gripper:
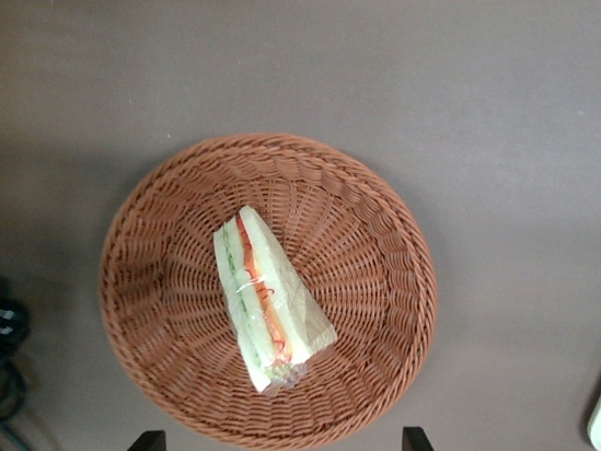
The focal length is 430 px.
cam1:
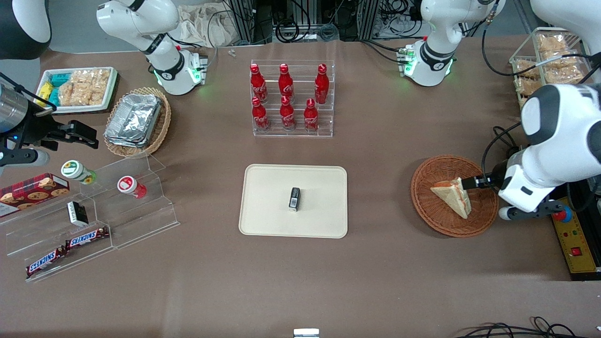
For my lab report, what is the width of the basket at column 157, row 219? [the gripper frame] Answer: 0.287 m.
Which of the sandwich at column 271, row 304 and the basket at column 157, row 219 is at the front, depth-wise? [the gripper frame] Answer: The sandwich.
